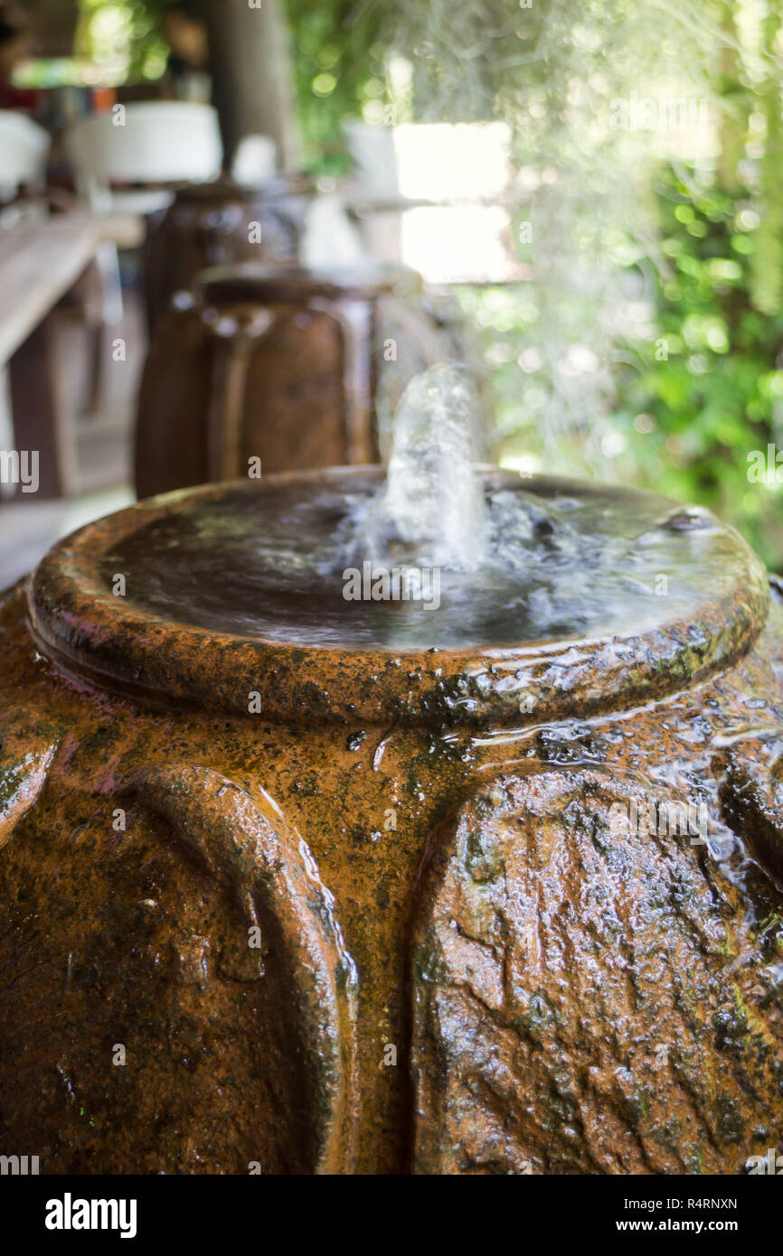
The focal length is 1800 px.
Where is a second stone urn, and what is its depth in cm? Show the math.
Location: (279, 373)
Opposite edges: (136, 434), (428, 311)
Span in the image = sqrt((428 - 136)^2 + (434 - 311)^2) = 317 px
True span: about 48.6 cm
Distance from the camera = focal length * true span / span in the image = 1800 * 48.6 / 317 = 276.0 cm
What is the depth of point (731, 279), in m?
3.926
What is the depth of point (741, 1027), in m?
1.514
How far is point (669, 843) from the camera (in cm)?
153.0
